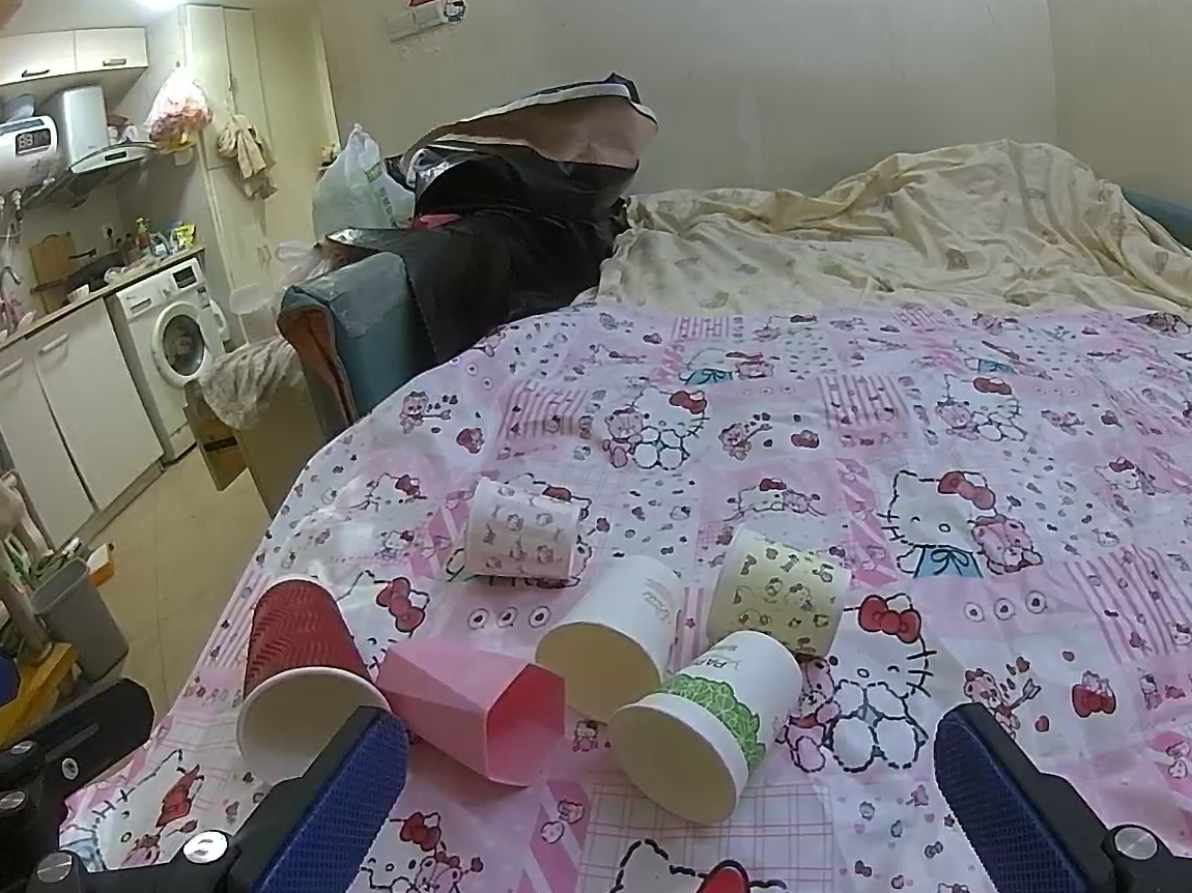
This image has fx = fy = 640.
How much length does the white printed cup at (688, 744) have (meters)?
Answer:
Around 0.097 metres
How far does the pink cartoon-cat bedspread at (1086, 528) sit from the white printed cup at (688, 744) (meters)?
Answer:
Around 0.351 metres
